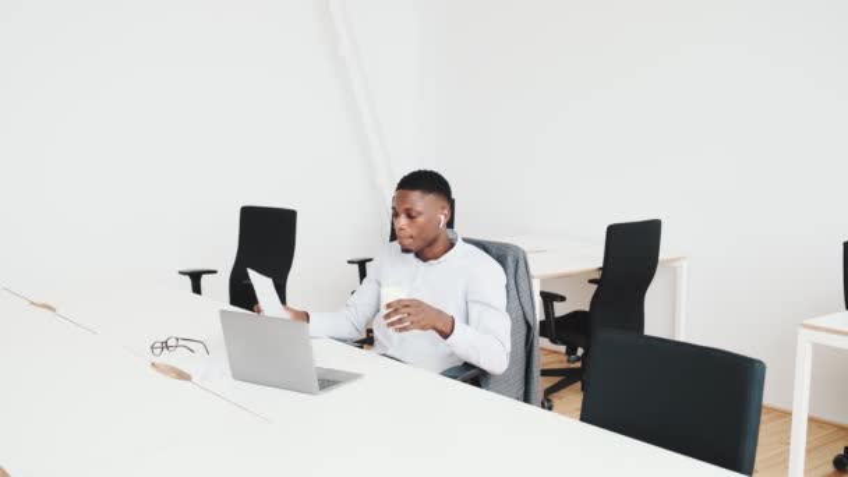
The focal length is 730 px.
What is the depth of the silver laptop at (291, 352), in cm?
174.5
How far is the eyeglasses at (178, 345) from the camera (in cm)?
223.0
